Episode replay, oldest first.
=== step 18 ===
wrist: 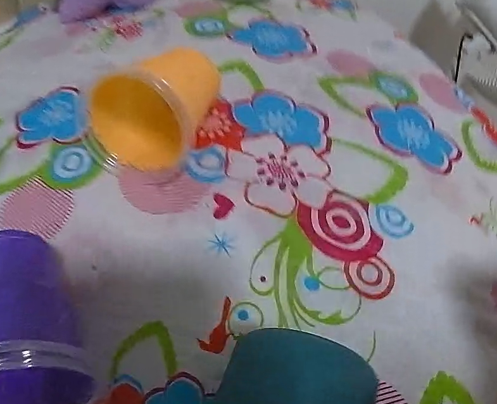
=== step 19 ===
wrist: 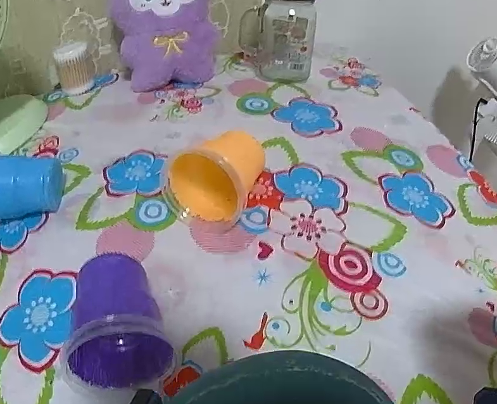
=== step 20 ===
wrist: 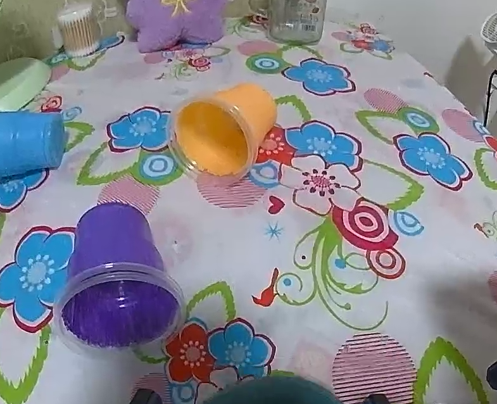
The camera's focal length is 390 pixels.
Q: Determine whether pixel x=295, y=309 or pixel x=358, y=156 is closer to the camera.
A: Pixel x=295, y=309 is closest.
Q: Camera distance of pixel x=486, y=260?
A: 27.8 centimeters, roughly.
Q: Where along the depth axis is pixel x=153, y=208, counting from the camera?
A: The depth is 30.8 centimeters.
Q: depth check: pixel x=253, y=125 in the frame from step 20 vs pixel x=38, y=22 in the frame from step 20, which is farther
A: Pixel x=38, y=22 in the frame from step 20 is farther.
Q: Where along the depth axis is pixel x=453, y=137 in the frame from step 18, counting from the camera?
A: Roughly 31.0 centimeters.
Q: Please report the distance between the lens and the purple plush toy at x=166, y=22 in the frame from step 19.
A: About 47.9 centimeters.
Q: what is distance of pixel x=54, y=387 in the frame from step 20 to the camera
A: About 20.9 centimeters from the camera.
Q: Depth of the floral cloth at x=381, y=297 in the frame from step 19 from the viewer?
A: Roughly 29.1 centimeters.
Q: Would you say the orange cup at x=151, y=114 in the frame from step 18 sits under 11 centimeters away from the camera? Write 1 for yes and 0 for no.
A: 0
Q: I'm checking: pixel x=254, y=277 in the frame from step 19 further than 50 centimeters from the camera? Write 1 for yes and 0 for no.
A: 0
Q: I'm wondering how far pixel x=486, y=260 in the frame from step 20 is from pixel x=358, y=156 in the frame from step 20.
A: Close to 14.8 centimeters.
